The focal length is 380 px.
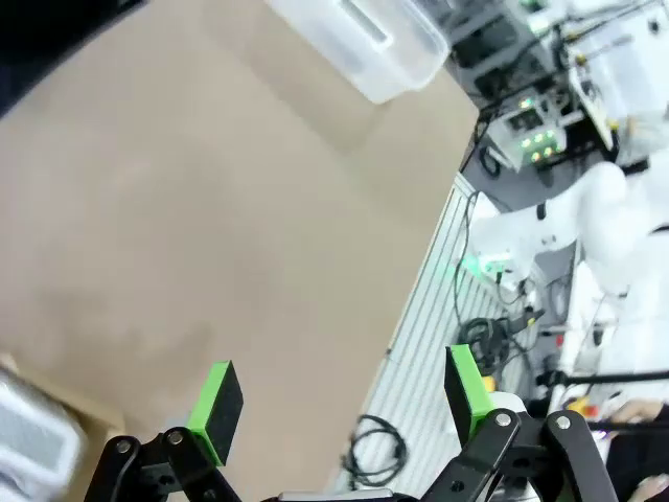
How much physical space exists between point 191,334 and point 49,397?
17.6cm

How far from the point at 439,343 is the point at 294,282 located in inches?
17.31

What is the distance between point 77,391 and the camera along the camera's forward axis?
31.4 centimetres

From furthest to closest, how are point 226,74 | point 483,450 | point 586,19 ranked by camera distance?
point 586,19
point 226,74
point 483,450

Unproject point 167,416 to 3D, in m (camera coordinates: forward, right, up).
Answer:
(0.362, -0.186, -0.174)

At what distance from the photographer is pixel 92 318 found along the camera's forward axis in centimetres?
33.9

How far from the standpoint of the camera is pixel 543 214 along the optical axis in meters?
0.746

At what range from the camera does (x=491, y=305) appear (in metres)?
0.916

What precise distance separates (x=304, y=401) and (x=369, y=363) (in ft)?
0.369

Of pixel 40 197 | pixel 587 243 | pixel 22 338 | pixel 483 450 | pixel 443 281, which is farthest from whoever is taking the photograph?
pixel 443 281

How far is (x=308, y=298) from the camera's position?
488mm

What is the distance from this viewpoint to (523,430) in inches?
3.47

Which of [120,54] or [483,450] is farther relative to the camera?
[120,54]

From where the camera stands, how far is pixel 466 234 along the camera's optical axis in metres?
0.880

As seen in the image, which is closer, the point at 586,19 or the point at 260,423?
the point at 260,423

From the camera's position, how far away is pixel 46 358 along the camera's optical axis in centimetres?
30.1

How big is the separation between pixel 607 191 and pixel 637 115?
2195mm

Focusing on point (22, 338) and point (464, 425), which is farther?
point (22, 338)

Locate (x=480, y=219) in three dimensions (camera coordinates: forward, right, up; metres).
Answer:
(0.919, 0.363, 0.097)

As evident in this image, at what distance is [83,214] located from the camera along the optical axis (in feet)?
1.143

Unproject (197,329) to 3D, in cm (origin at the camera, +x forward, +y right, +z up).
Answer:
(40.1, -15.8, -8.2)

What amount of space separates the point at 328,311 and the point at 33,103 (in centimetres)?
46.9

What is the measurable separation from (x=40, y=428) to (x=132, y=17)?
1.688 feet
